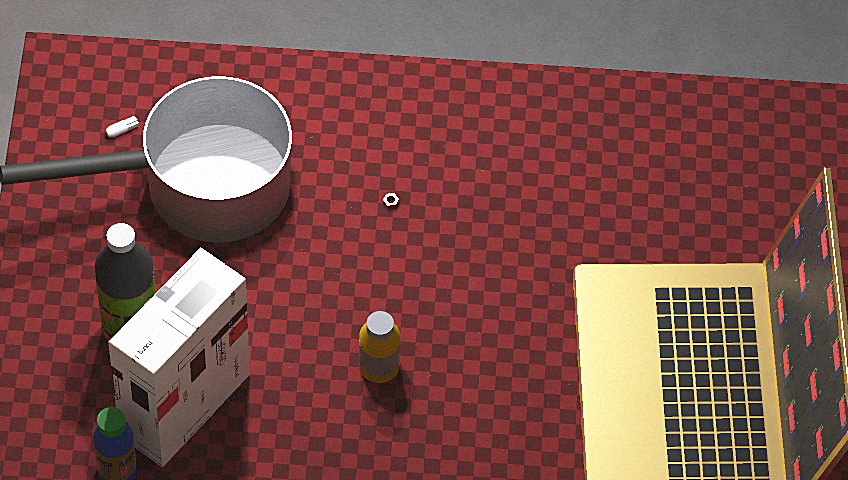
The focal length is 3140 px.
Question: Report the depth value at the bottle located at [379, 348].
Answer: 3.47 m

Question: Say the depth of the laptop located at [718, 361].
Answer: 3.54 m

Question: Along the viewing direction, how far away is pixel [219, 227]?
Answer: 3.60 m

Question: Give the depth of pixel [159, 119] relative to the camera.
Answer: 3.63 m

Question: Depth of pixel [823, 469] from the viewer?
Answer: 3.35 m

